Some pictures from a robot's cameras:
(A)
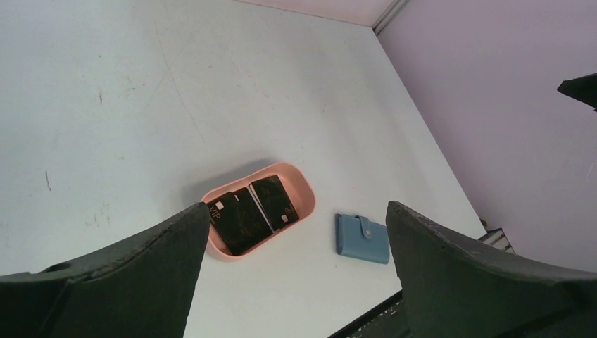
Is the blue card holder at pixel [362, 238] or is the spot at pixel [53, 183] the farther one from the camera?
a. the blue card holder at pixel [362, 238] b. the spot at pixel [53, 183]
a. the blue card holder at pixel [362, 238]
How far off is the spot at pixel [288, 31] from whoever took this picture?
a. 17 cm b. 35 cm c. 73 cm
c. 73 cm
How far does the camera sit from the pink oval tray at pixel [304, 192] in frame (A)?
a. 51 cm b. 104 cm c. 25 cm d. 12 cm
a. 51 cm
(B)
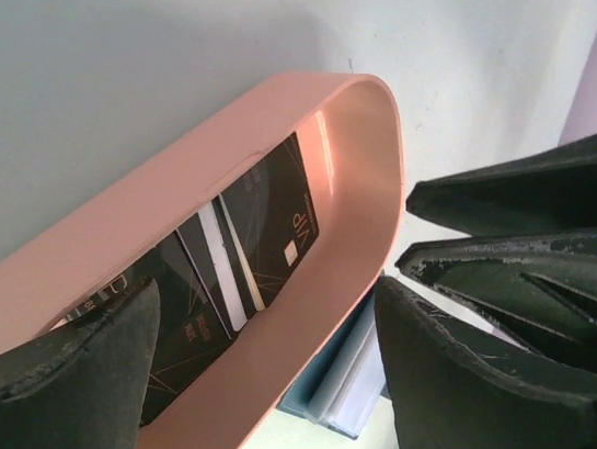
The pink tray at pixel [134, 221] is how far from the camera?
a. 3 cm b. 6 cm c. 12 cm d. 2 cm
c. 12 cm
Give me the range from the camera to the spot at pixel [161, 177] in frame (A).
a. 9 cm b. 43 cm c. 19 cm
b. 43 cm
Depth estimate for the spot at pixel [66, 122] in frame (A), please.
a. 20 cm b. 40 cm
b. 40 cm
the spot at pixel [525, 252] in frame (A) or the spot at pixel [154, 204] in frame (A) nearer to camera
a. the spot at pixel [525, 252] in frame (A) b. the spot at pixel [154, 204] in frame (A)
b. the spot at pixel [154, 204] in frame (A)
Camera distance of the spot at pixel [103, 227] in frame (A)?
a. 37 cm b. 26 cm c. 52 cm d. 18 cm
a. 37 cm
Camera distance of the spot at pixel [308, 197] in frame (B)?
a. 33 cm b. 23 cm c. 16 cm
b. 23 cm
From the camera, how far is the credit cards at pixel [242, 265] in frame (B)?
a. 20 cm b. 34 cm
a. 20 cm
